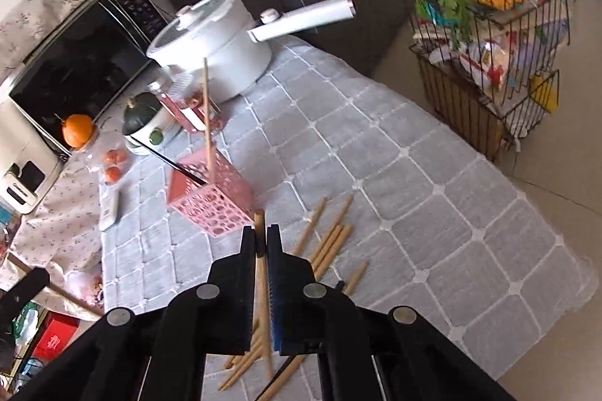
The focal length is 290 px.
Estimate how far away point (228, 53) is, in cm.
51.6
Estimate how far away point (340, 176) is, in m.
0.357
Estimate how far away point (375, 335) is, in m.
0.067
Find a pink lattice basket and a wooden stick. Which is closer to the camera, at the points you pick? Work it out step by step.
Pink lattice basket: at (220, 205), depth ~ 35.4 cm
Wooden stick: at (262, 400), depth ~ 22.2 cm
Depths: 22.2 < 35.4
Closer: wooden stick
